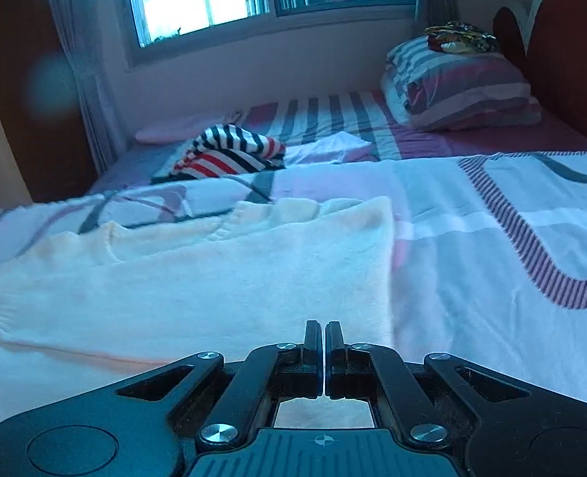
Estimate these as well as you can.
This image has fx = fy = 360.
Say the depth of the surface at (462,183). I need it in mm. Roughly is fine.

About 314 mm from the camera.

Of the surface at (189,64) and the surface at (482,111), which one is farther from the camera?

The surface at (189,64), I'd say.

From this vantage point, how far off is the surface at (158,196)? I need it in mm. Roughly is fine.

Roughly 410 mm.

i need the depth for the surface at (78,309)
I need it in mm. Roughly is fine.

I'd say 251 mm.

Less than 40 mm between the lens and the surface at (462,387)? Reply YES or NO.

NO.

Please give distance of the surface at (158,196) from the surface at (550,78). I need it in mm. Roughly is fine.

They're about 1415 mm apart.

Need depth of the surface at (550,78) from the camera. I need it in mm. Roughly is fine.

It's 1009 mm away.

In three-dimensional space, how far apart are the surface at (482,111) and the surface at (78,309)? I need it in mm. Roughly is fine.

1203 mm

